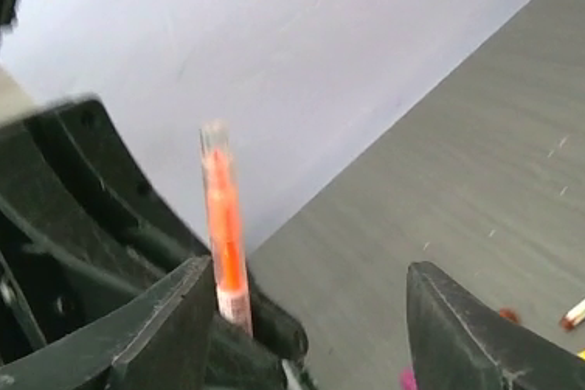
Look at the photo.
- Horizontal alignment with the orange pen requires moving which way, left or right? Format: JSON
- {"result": "left"}
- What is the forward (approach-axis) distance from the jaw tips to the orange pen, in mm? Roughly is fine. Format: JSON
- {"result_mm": 43}
